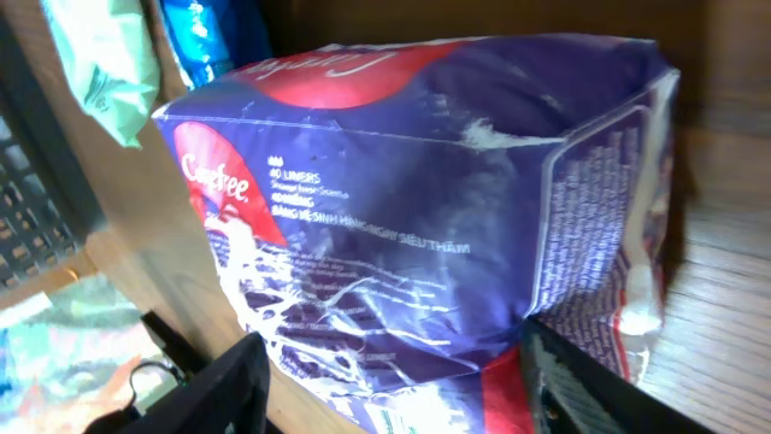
**Which sits closer to the frame's left border: the teal packet at pixel <98, 28> or the purple package?**
the teal packet

**In standard image coordinates, where y grows downward, which of the purple package or the teal packet at pixel <98, 28> has the larger y value?**
the purple package

**Is it untrue that the teal packet at pixel <98, 28> is not left of the purple package?**
yes

**If the teal packet at pixel <98, 28> and the purple package swapped places, would the teal packet at pixel <98, 28> look bigger to the camera afterward?**
yes

**If the two objects were actually the same size, which would look smaller in the image, the teal packet at pixel <98, 28> or the purple package?**
the teal packet

**If you slide a card upward over the picture from the bottom, which of the teal packet at pixel <98, 28> or the purple package disappears sooner?**
the purple package

